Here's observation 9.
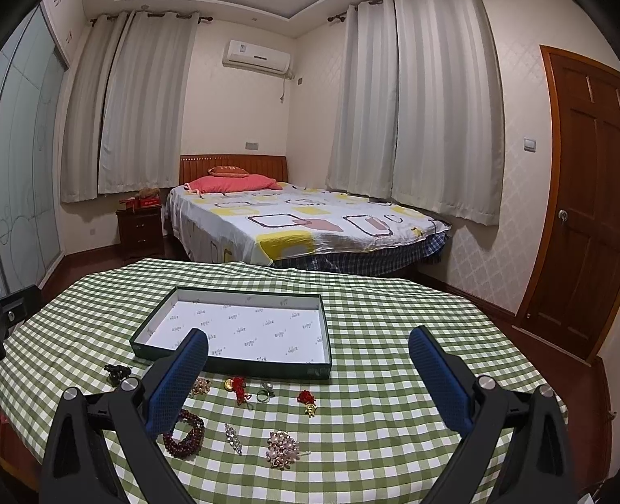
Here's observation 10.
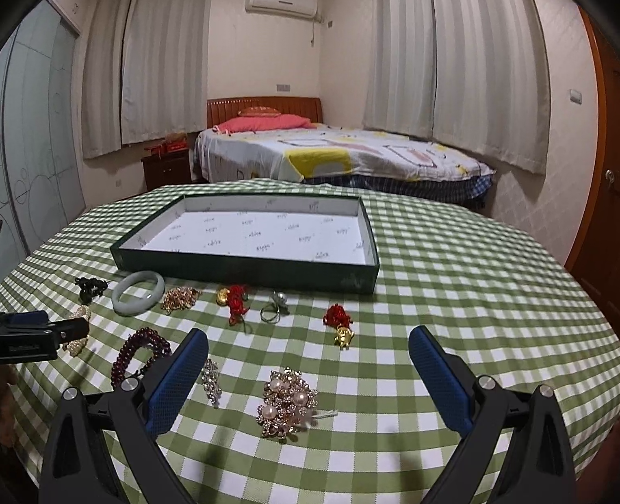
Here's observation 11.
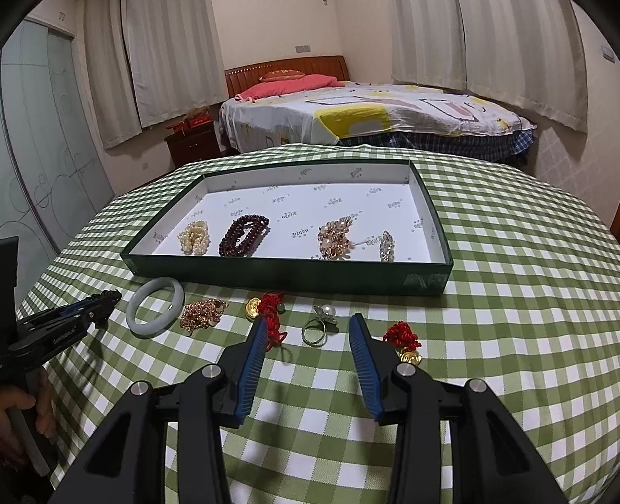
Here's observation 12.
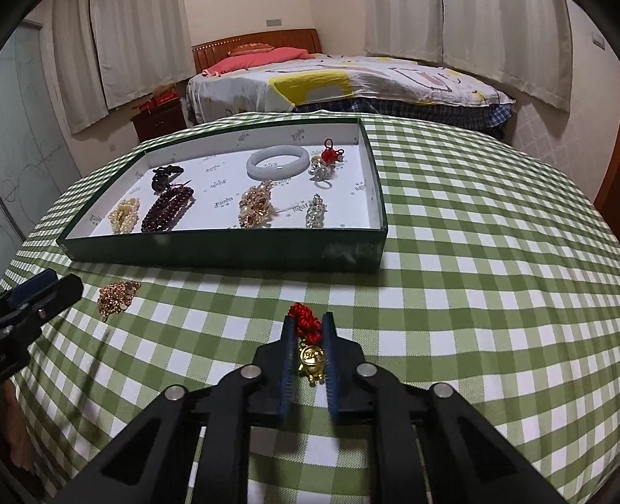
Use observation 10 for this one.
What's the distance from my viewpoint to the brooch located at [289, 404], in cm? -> 13.4 cm
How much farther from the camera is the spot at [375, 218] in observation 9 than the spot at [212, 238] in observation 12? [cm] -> 122.6 cm
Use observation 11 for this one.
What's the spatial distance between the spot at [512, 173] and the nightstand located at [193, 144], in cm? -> 223.4 cm
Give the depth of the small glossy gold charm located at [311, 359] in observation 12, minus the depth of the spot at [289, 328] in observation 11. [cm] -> -6.5 cm
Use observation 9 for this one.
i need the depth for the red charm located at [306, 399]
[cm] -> 29.0 cm
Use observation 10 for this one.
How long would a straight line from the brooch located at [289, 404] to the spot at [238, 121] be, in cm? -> 238.4 cm
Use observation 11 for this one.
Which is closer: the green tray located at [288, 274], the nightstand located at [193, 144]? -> the green tray
